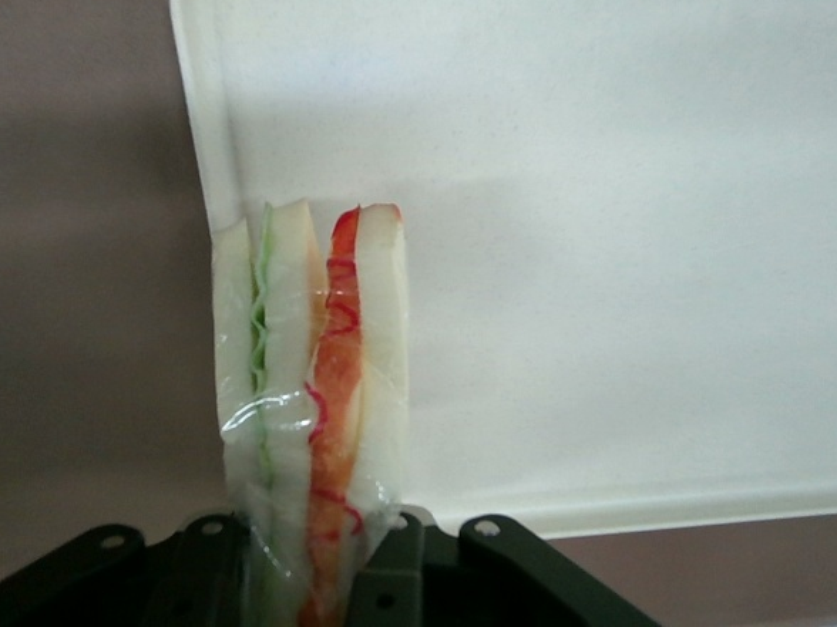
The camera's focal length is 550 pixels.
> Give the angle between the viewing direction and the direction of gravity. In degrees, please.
Approximately 26°.
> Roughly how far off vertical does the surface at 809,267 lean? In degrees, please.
Approximately 90°.
